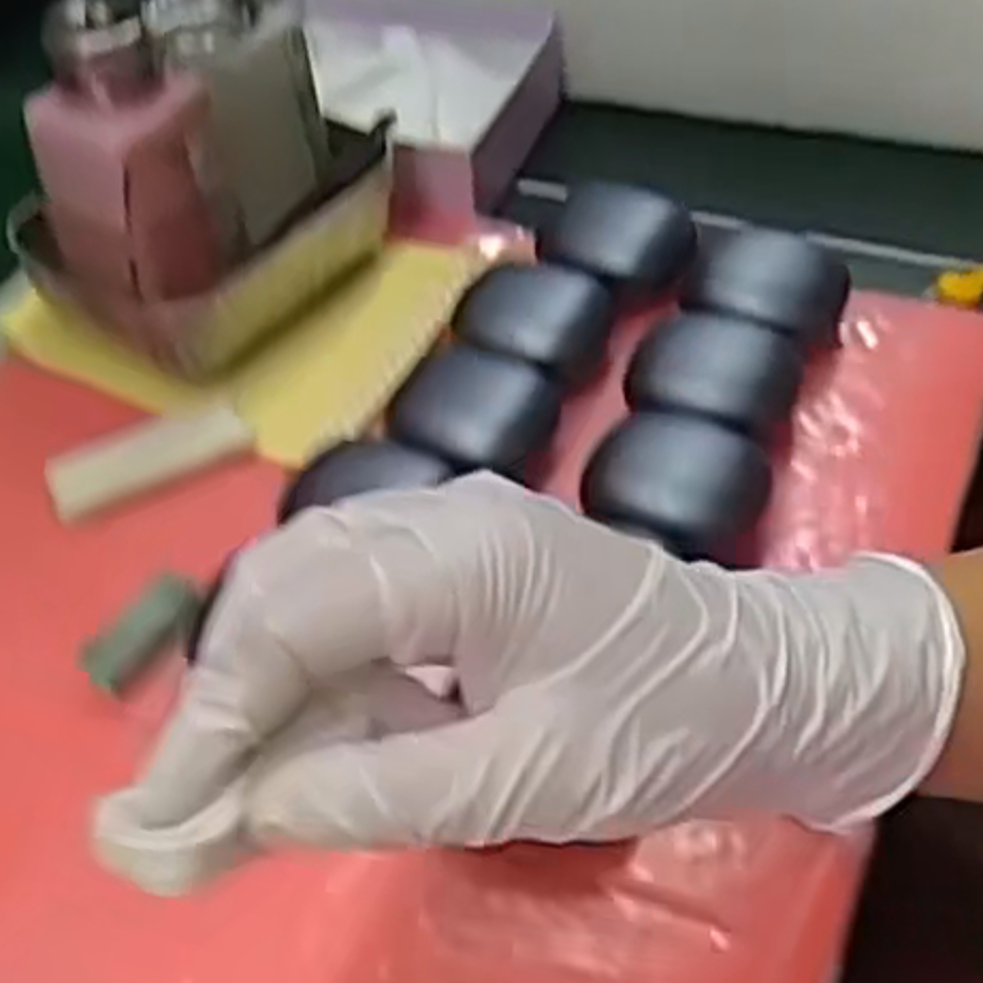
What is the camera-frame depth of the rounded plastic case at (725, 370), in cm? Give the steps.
Opposite edges: (633, 355), (800, 387)
Actual size across the line of sight ≈ 5.8 cm
Size in pixels = √((800 − 633)² + (387 − 355)²) = 170 px
Focal length ≈ 1440 px
Depth = focal length × actual size ÷ size in pixels = 1440 × 5.8 ÷ 170 = 49.1 cm
